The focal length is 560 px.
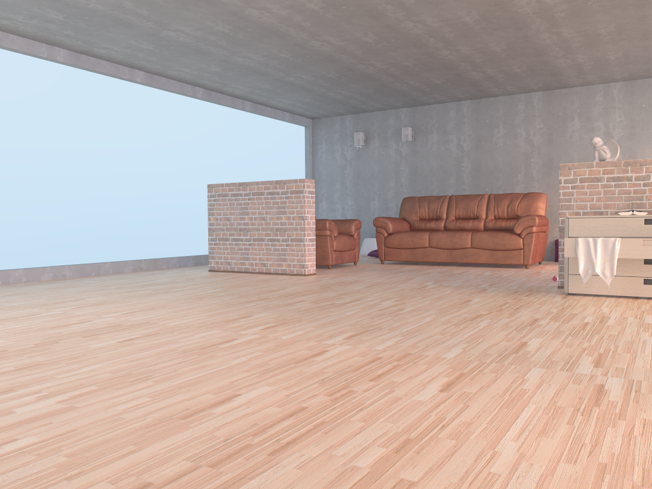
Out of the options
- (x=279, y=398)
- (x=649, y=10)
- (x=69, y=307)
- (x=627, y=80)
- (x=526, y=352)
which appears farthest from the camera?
(x=627, y=80)

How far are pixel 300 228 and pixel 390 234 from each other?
6.42 feet

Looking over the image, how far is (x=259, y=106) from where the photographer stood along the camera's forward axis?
8.99 meters

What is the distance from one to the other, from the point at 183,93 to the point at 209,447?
6.85 meters

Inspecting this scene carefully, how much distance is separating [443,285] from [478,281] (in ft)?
1.63

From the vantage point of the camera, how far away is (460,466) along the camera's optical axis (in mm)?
1328

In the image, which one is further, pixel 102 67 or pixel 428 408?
pixel 102 67

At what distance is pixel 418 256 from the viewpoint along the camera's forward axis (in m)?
7.49

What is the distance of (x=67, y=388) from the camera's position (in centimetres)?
199

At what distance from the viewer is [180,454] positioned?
4.62ft

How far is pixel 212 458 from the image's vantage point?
139 centimetres

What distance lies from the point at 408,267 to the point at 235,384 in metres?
5.42

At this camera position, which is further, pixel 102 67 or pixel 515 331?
pixel 102 67

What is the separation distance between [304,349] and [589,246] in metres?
2.53

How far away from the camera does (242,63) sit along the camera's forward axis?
667cm

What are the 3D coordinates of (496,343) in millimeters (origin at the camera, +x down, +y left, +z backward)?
(467, -806, -2662)

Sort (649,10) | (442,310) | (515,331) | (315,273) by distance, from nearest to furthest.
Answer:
1. (515,331)
2. (442,310)
3. (649,10)
4. (315,273)

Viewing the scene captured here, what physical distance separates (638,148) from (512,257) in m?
2.58

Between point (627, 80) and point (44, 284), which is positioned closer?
point (44, 284)

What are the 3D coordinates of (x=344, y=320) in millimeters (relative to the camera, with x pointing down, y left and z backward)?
(448, -107, -3325)

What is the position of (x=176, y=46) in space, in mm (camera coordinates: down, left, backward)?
(-2110, 1600, -6026)

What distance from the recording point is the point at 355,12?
16.7ft

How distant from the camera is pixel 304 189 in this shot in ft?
20.0
